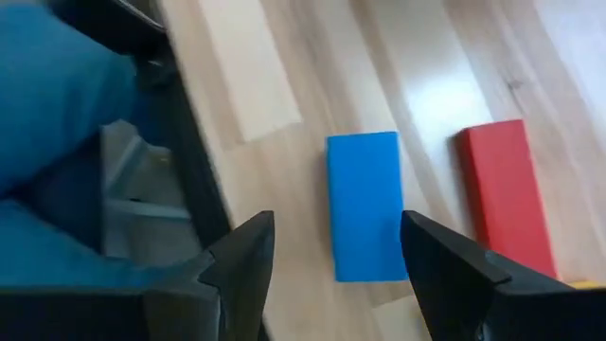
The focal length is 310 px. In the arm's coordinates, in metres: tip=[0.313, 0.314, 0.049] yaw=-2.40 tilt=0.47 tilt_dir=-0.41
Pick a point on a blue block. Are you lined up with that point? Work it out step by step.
Blue block: pixel (363, 155)
Going straight down, the gripper lands at: (342, 218)
Error right in the picture: about 0.009 m
Error up in the picture: about 0.027 m
Picture right, in the arm's axes = (cos(yaw), sin(yaw)) = (cos(-2.40), sin(-2.40)) = (-0.737, -0.675)
Picture up, in the arm's axes = (-sin(yaw), cos(yaw)) = (0.675, -0.737)
Move = error right * picture right + error up * picture up = 0.009 * (-0.737, -0.675) + 0.027 * (0.675, -0.737) = (0.012, -0.026) m
Target = tip + move = (0.313, 0.314) + (0.012, -0.026) = (0.325, 0.288) m
Distance to move = sqrt(0.012^2 + (-0.026)^2) = 0.029 m
Lined up (within 0.02 m)? 0.029 >= 0.02, so no
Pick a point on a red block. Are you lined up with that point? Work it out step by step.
Red block: pixel (504, 197)
Going straight down, the gripper lands at: (342, 218)
Error right in the picture: about 0.069 m
Error up in the picture: about 0.009 m
Picture right, in the arm's axes = (cos(yaw), sin(yaw)) = (cos(-2.40), sin(-2.40)) = (-0.737, -0.675)
Picture up, in the arm's axes = (-sin(yaw), cos(yaw)) = (0.675, -0.737)
Move = error right * picture right + error up * picture up = 0.069 * (-0.737, -0.675) + 0.009 * (0.675, -0.737) = (-0.045, -0.053) m
Target = tip + move = (0.313, 0.314) + (-0.045, -0.053) = (0.268, 0.261) m
Distance to move = sqrt((-0.045)^2 + (-0.053)^2) = 0.070 m
Lined up (within 0.02 m)? 0.070 >= 0.02, so no
